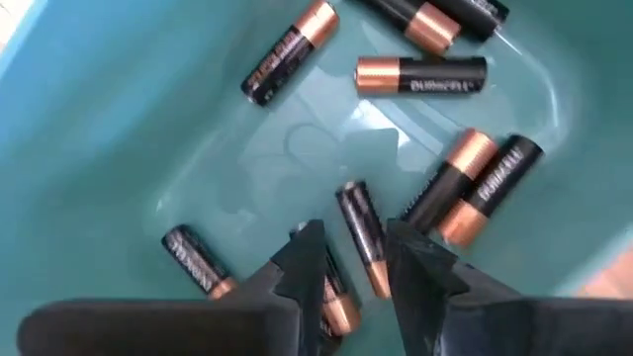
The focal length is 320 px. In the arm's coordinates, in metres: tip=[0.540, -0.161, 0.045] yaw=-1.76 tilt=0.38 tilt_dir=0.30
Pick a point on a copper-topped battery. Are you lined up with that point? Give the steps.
Copper-topped battery: at (451, 182)
Where the gripper would land: (355, 224)
Error right in the picture ≈ 0.036 m
Error up in the picture ≈ 0.017 m
Picture right, in the arm's axes = (cos(yaw), sin(yaw)) = (cos(-1.76), sin(-1.76)) = (-0.188, -0.982)
Picture up, in the arm's axes = (-sin(yaw), cos(yaw)) = (0.982, -0.188)
Move = error right × picture right + error up × picture up = 0.036 × (-0.188, -0.982) + 0.017 × (0.982, -0.188) = (0.010, -0.039) m
Goal = tip + move = (0.540, -0.161) + (0.010, -0.039) = (0.550, -0.200) m
Length of the move = √(0.010² + (-0.039)²) = 0.040 m
Lined up (within 0.02 m)? 0.040 ≥ 0.02, so no
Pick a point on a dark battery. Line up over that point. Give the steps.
Dark battery: at (388, 74)
Where the gripper would land: (355, 224)
Error right in the picture ≈ 0.012 m
Error up in the picture ≈ 0.058 m
Picture right, in the arm's axes = (cos(yaw), sin(yaw)) = (cos(-1.76), sin(-1.76)) = (-0.188, -0.982)
Picture up, in the arm's axes = (-sin(yaw), cos(yaw)) = (0.982, -0.188)
Move = error right × picture right + error up × picture up = 0.012 × (-0.188, -0.982) + 0.058 × (0.982, -0.188) = (0.055, -0.023) m
Goal = tip + move = (0.540, -0.161) + (0.055, -0.023) = (0.595, -0.184) m
Length of the move = √(0.055² + (-0.023)²) = 0.060 m
Lined up before moving (within 0.02 m)? 0.060 ≥ 0.02, so no
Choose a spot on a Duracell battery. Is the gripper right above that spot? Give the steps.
Duracell battery: at (311, 31)
Where the gripper would land: (355, 224)
Error right in the picture ≈ -0.018 m
Error up in the picture ≈ 0.077 m
Picture right, in the arm's axes = (cos(yaw), sin(yaw)) = (cos(-1.76), sin(-1.76)) = (-0.188, -0.982)
Picture up, in the arm's axes = (-sin(yaw), cos(yaw)) = (0.982, -0.188)
Move = error right × picture right + error up × picture up = -0.018 × (-0.188, -0.982) + 0.077 × (0.982, -0.188) = (0.079, 0.003) m
Goal = tip + move = (0.540, -0.161) + (0.079, 0.003) = (0.619, -0.158) m
Length of the move = √(0.079² + 0.003²) = 0.079 m
Lined up (within 0.02 m)? 0.079 ≥ 0.02, so no
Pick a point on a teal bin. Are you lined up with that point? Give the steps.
Teal bin: at (143, 151)
Where the gripper would land: (355, 224)
Error right in the picture ≈ -0.085 m
Error up in the picture ≈ 0.030 m
Picture right, in the arm's axes = (cos(yaw), sin(yaw)) = (cos(-1.76), sin(-1.76)) = (-0.188, -0.982)
Picture up, in the arm's axes = (-sin(yaw), cos(yaw)) = (0.982, -0.188)
Move = error right × picture right + error up × picture up = -0.085 × (-0.188, -0.982) + 0.030 × (0.982, -0.188) = (0.045, 0.078) m
Goal = tip + move = (0.540, -0.161) + (0.045, 0.078) = (0.585, -0.083) m
Length of the move = √(0.045² + 0.078²) = 0.090 m
Lined up (within 0.02 m)? 0.090 ≥ 0.02, so no
